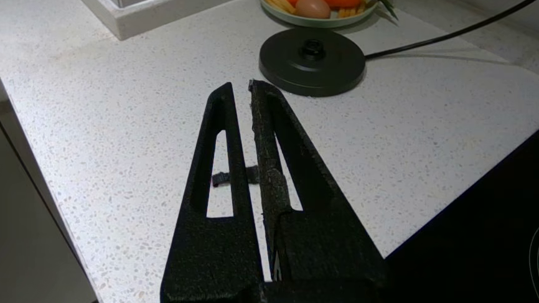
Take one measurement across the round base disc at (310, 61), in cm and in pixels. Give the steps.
True span ≈ 13.9 cm
Edges: (259, 58), (364, 66)
Apparent span = √((364 - 259)² + (66 - 58)²) = 105 px
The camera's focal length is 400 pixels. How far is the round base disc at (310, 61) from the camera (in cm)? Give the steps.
Depth = focal length · true span / apparent span = 400 · 13.9 / 105 = 53.0 cm
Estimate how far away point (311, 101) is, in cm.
50.3
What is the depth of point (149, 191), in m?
0.414
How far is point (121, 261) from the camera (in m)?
0.361
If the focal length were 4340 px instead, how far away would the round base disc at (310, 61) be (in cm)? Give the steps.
Depth = focal length · true span / apparent span = 4340 · 13.9 / 105 = 574.5 cm
